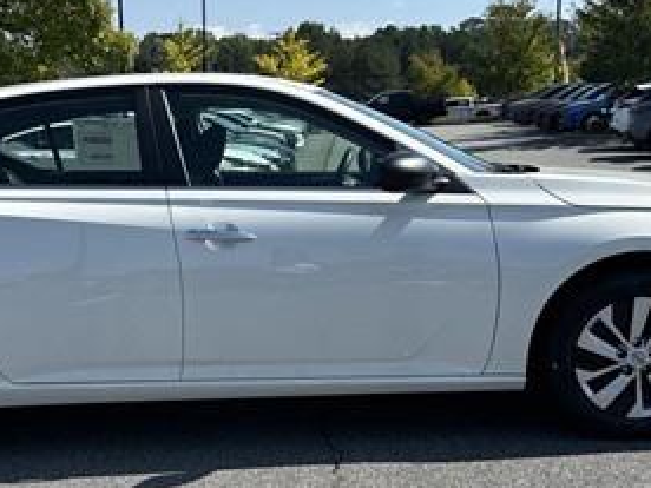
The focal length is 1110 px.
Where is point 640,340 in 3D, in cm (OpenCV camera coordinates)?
(133, 42, 479)

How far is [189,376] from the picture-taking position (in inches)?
181

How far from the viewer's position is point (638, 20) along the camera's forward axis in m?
34.7

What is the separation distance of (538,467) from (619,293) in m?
0.83

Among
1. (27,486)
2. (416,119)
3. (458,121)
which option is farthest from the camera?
(458,121)

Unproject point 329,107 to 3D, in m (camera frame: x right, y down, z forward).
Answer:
(0.01, -0.58, 4.80)

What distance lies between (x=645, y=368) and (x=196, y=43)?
170 feet

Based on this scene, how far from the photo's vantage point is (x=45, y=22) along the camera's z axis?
1342 centimetres

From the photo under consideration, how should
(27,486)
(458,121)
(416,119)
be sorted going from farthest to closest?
(458,121), (416,119), (27,486)

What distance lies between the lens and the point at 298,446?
190 inches

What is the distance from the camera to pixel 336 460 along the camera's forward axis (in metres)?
4.62

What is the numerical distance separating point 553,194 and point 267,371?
1435mm

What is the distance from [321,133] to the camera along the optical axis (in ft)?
15.6

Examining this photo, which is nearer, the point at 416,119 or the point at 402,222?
the point at 402,222

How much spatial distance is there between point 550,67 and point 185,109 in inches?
2320

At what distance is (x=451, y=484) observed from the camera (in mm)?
4329

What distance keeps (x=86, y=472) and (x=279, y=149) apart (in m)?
1.58

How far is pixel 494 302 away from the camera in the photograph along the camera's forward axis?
4675mm

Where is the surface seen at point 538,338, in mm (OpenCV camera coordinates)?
(914, 409, 4815)

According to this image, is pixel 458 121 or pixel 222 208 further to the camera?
pixel 458 121

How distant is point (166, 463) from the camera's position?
15.1ft

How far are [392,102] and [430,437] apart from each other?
136 feet

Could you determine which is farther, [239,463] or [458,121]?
[458,121]
